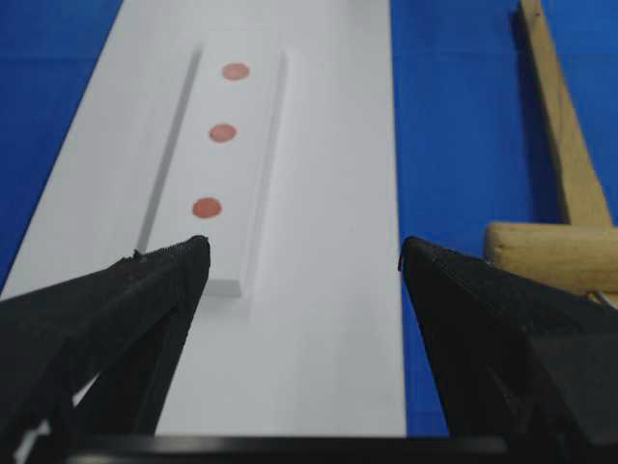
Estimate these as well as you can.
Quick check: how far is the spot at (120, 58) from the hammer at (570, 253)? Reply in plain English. Somewhere around 34.9 cm.
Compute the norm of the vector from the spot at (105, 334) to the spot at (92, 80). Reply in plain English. About 39.4 cm apart.
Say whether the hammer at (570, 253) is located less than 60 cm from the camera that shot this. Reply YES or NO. YES
